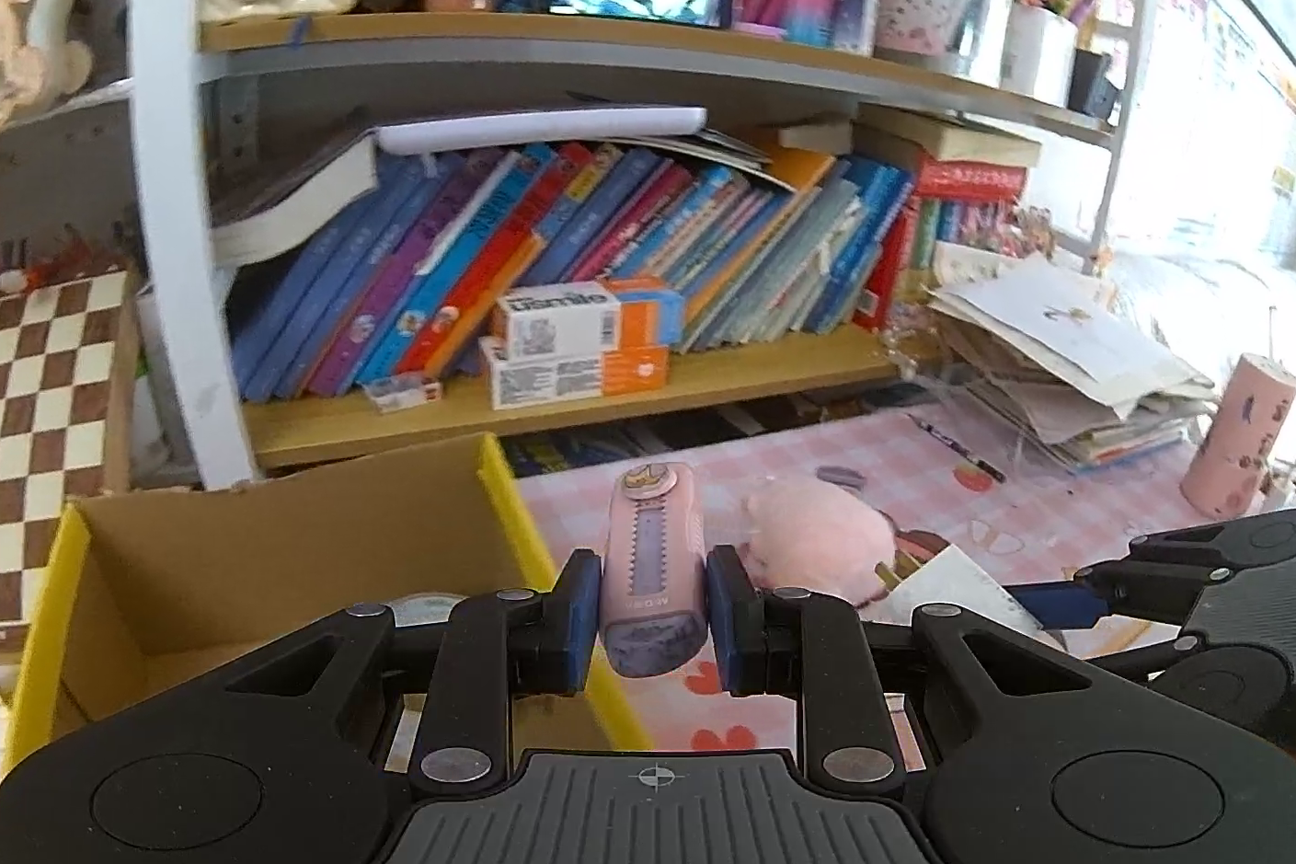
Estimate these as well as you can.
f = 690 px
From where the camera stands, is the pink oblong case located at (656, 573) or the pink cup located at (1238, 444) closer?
the pink oblong case
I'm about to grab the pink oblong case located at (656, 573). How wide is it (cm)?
1.9 centimetres
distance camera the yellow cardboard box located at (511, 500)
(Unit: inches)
11.9 inches
